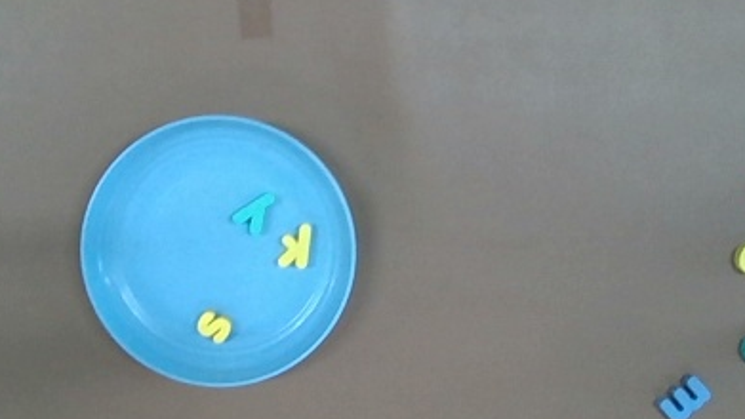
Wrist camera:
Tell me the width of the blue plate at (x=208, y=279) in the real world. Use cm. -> around 19.8 cm
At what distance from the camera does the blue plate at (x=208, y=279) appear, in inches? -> around 21.8 in
